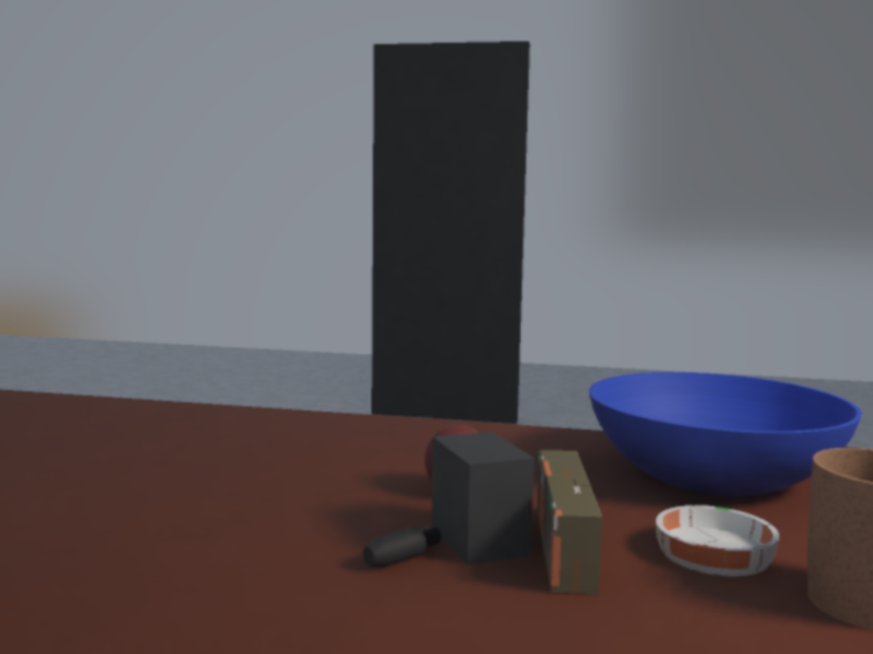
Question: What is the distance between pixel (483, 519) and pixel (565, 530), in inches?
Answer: 1.9

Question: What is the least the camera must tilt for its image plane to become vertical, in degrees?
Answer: 9

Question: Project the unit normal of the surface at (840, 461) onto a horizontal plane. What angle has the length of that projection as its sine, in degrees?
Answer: 90

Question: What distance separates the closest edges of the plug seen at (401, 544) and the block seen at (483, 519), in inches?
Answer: 0.2

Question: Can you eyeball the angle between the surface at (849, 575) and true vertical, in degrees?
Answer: 3

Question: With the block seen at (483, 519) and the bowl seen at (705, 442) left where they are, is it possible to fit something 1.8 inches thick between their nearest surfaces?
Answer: Yes

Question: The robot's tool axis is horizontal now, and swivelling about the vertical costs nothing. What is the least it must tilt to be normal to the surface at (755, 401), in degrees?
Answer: 25

